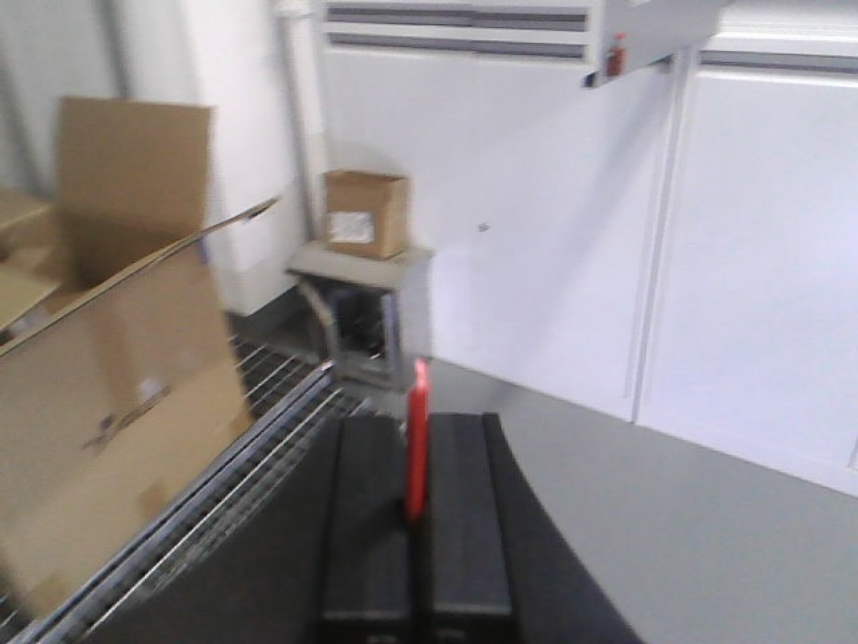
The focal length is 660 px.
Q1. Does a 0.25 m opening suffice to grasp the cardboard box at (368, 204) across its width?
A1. yes

